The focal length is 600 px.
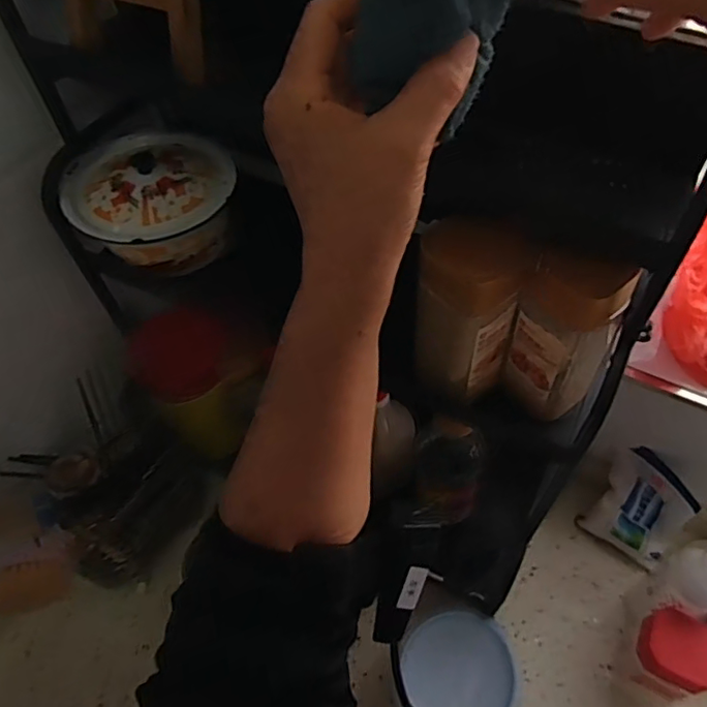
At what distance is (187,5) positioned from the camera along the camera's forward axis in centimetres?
41.1

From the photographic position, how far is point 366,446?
12.63 inches

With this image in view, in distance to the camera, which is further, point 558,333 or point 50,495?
point 50,495

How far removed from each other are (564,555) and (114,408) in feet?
1.895

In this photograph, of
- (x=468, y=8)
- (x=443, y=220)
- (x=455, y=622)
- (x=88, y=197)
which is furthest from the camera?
(x=455, y=622)

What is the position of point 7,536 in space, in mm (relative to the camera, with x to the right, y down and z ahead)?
(-371, 199, 707)

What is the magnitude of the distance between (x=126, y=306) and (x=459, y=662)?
1.726ft

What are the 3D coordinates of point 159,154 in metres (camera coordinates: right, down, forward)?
(-0.176, -0.186, 0.573)

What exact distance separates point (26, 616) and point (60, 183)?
49.9cm

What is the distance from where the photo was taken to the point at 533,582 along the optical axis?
738 mm

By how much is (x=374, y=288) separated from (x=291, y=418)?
0.074 meters

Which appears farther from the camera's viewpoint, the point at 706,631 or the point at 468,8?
the point at 706,631

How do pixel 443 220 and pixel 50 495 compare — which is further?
pixel 50 495

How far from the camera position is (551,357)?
420 mm

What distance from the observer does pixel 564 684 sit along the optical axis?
67.1 cm

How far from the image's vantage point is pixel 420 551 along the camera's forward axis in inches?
29.29

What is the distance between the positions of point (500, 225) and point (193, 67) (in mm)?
249

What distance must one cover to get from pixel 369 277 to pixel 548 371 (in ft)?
0.737

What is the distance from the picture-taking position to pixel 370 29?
23.7 centimetres

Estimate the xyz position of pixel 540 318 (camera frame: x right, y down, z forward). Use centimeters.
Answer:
(13.3, -2.5, 40.9)

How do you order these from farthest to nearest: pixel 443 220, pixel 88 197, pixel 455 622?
pixel 455 622, pixel 88 197, pixel 443 220

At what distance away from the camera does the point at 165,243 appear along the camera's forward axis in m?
0.540

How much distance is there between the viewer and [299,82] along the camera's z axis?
0.804 feet
